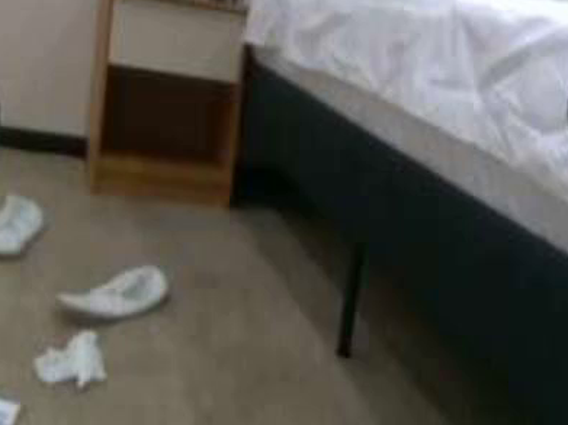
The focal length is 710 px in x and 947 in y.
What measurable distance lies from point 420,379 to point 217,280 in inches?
18.25

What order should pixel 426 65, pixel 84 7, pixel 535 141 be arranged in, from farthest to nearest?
pixel 84 7, pixel 426 65, pixel 535 141

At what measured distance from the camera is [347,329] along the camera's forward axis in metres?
1.38

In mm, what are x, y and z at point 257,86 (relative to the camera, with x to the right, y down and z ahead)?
(-74, -258, 1896)

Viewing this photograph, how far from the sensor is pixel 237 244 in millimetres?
1794

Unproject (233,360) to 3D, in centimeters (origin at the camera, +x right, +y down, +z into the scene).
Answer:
(-9.4, 19.4, 128.1)

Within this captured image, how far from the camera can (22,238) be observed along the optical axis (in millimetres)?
1492

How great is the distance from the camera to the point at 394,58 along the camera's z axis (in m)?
1.18

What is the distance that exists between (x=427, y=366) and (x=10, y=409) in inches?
31.87

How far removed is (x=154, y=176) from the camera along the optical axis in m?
1.96

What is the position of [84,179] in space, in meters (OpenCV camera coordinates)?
(-0.564, -0.073, 1.966)

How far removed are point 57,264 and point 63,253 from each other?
0.168 ft

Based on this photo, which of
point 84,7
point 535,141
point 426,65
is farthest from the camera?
point 84,7

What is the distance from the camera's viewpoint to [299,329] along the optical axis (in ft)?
4.74

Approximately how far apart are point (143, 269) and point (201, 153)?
0.65 m

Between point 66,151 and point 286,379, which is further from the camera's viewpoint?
point 66,151

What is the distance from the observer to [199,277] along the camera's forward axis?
5.135ft

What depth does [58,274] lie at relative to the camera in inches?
55.99

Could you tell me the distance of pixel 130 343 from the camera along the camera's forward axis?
124.9cm

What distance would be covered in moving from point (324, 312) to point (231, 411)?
0.45 m

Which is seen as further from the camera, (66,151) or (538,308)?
(66,151)

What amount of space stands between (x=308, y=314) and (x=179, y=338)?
321 millimetres

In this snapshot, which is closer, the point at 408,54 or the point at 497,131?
the point at 497,131
